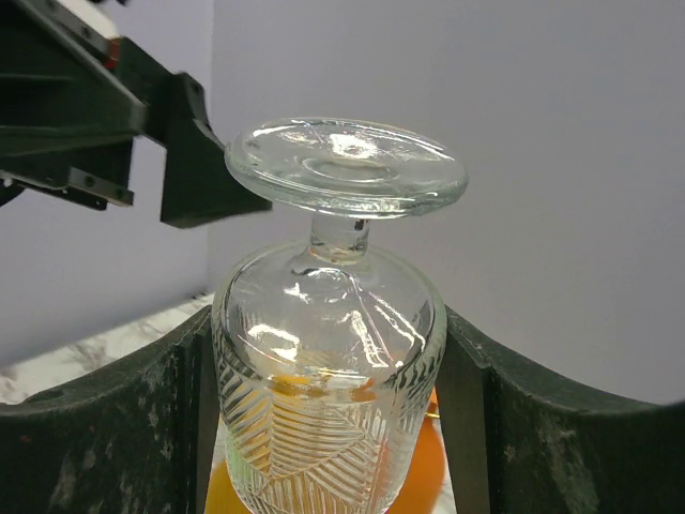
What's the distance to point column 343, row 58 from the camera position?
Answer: 0.744 metres
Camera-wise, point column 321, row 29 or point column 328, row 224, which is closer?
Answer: point column 328, row 224
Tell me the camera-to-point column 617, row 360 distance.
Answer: 0.629 metres
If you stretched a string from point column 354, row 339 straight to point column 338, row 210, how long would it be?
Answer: 0.031 metres
